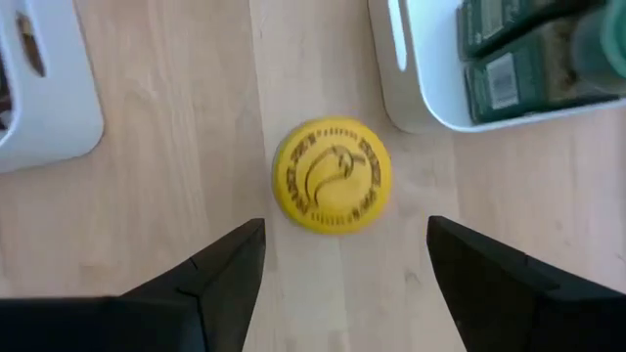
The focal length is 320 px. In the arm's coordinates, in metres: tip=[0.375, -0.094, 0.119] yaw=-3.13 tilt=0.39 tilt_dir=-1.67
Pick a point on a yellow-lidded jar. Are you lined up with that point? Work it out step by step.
Yellow-lidded jar: at (333, 176)
Where the gripper would land: (340, 225)
Error right in the image ~ -0.003 m
Error up in the image ~ 0.019 m
Image right, in the arm's axes = (cos(yaw), sin(yaw)) = (cos(-3.13), sin(-3.13)) = (-1.000, -0.012)
Image up, in the arm's axes = (-sin(yaw), cos(yaw)) = (0.012, -1.000)
Move = error right * image right + error up * image up = -0.003 * (-1.000, -0.012) + 0.019 * (0.012, -1.000) = (0.003, -0.019) m
Target = tip + move = (0.375, -0.094) + (0.003, -0.019) = (0.378, -0.113) m
Distance to move = sqrt(0.003**2 + (-0.019)**2) = 0.019 m
Lined up (within 0.02 m)? 0.019 < 0.02, so yes
